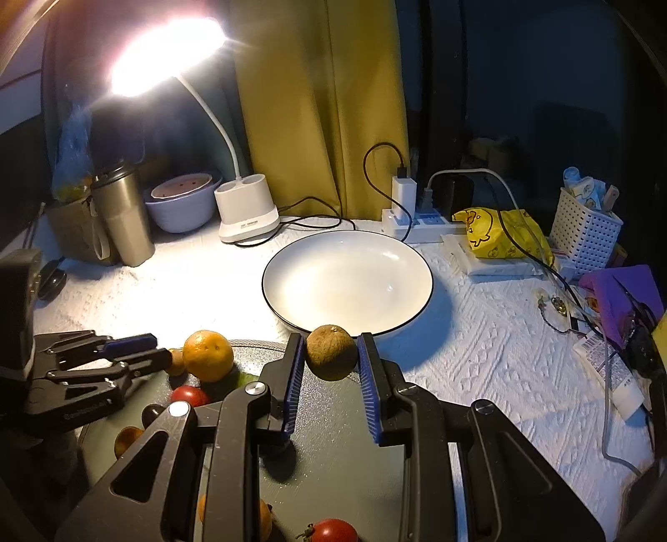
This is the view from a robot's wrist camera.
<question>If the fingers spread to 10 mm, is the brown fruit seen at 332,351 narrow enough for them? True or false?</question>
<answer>False.</answer>
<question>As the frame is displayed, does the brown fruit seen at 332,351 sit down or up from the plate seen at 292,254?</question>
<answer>Down.</answer>
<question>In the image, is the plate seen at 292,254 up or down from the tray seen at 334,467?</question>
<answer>Up.</answer>
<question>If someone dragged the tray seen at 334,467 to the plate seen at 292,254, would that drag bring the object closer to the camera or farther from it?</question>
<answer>Farther.</answer>
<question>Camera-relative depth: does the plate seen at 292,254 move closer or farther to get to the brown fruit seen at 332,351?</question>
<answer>Closer.</answer>
